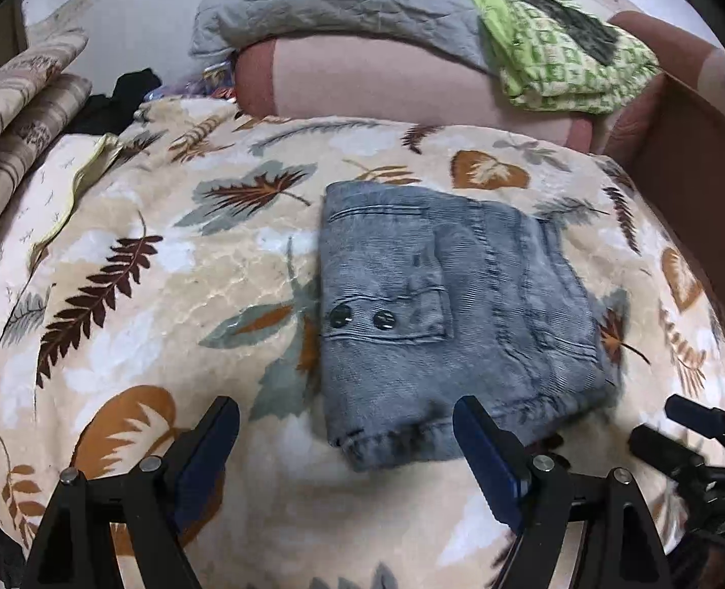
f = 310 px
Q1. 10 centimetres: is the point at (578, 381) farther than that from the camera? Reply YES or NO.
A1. YES

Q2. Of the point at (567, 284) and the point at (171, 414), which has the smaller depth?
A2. The point at (171, 414), by the look of it.

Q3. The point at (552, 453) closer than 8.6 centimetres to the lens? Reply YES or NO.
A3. NO

